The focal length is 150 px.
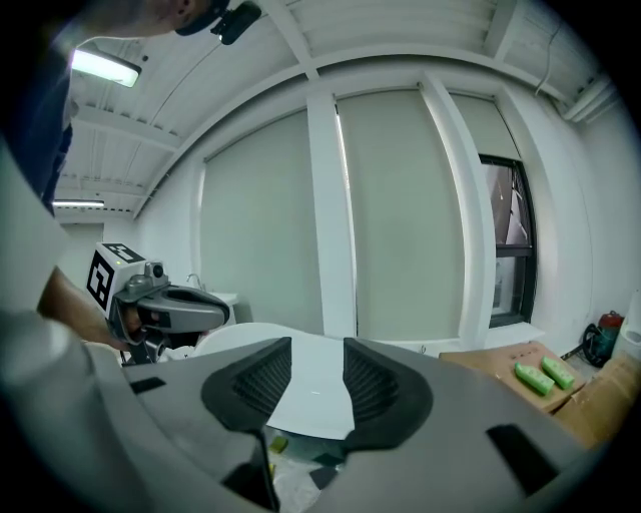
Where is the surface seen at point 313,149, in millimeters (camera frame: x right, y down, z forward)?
(-48, -748, 918)

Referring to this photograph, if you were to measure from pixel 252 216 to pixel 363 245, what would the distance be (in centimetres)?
93.6

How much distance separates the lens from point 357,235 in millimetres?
996

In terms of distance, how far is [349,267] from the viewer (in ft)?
2.94

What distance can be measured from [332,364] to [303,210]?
38.92 inches

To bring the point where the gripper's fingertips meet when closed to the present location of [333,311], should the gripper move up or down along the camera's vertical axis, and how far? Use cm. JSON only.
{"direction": "down", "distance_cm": 28.5}

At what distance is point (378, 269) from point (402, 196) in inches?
19.87

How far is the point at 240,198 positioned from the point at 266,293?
2.910ft

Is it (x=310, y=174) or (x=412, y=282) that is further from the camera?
(x=310, y=174)

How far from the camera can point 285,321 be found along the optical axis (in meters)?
1.18

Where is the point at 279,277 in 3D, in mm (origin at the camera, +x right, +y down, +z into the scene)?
(-322, 148, 1167)

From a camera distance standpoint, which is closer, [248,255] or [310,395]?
[310,395]

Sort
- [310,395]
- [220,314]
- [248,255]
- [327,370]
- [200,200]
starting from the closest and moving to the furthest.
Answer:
[220,314] → [310,395] → [327,370] → [248,255] → [200,200]

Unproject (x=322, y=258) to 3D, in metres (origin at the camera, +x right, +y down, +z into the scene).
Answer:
(0.007, -0.001, 0.941)

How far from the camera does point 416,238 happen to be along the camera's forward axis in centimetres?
87.8

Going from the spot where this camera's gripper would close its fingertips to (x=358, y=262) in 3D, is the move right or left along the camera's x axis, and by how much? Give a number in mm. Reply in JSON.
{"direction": "right", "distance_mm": 257}

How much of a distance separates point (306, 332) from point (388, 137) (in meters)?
1.59

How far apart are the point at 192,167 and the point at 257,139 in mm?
918

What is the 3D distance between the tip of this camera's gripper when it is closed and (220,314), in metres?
0.12

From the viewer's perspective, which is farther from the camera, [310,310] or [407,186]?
[310,310]

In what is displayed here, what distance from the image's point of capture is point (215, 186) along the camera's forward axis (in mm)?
1369

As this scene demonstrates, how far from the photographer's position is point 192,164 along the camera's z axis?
4.318ft

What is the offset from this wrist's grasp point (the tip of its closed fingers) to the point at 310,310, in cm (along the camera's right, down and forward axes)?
(-6.7, 33.6, 99.6)

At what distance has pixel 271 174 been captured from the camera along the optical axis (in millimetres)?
1141

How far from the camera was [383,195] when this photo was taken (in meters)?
0.93

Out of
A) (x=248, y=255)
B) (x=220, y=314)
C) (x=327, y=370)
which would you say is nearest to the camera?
(x=220, y=314)

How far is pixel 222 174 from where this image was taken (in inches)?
52.38
